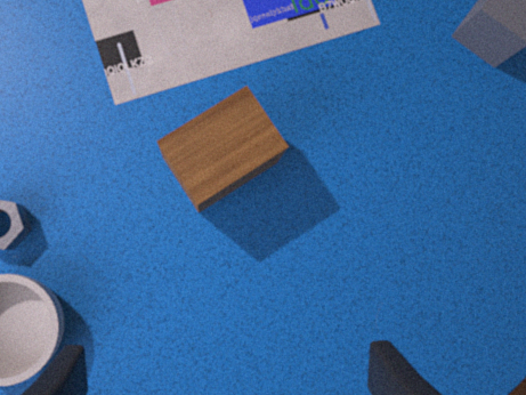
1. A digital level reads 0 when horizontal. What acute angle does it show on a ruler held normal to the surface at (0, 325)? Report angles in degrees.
approx. 90 degrees
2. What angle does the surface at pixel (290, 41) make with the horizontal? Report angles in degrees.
approx. 0 degrees
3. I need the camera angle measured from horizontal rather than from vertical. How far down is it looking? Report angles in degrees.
approx. 80 degrees
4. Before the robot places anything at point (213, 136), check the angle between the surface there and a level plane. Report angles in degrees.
approx. 0 degrees
